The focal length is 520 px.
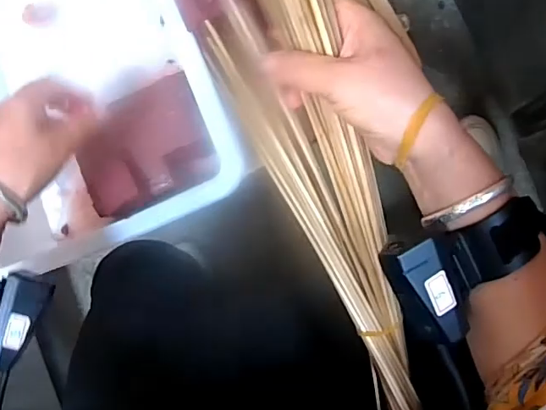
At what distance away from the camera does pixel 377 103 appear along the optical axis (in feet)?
0.893

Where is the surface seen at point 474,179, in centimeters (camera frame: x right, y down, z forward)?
(11.1, -1.1, 27.2)

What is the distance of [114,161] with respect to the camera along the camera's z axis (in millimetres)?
436

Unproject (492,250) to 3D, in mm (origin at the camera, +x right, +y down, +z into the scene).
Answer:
(120, 28, 268)

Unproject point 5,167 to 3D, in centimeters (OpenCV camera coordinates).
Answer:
(-17.1, -2.0, 30.4)

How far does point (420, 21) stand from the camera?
0.783 meters

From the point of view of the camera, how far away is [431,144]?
0.266 m

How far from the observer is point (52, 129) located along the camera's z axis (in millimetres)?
326

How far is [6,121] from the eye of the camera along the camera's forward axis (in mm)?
315

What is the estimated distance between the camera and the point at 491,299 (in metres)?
0.281

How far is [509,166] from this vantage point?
77.1 cm

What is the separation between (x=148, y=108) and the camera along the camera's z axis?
436mm
